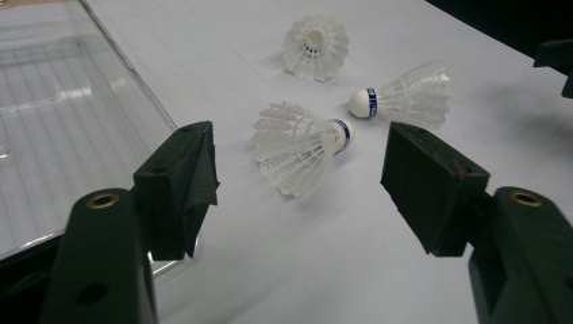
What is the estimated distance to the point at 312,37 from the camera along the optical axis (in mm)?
287

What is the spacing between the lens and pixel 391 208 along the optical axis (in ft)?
0.708

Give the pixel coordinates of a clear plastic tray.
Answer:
[66,122]

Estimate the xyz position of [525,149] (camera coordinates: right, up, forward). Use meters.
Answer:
(0.239, 0.013, 0.292)

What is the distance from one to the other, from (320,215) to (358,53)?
9.44 inches

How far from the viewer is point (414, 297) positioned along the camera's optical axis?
0.577 feet

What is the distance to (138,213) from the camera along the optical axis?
72mm

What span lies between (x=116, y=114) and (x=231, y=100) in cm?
9.1

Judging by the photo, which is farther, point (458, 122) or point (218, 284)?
point (458, 122)

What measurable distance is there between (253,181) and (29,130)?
0.158 metres

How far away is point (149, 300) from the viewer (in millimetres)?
54

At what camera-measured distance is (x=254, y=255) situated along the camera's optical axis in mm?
174

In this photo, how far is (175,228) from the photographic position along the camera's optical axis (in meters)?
0.078

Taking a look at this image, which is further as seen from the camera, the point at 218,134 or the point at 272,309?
the point at 218,134

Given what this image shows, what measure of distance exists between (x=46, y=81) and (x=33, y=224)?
13.3cm

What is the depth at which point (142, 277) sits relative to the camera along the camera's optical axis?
0.054 meters

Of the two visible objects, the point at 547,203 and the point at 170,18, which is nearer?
the point at 547,203

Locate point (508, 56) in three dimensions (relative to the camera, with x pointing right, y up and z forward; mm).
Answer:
(324, 155, 424)
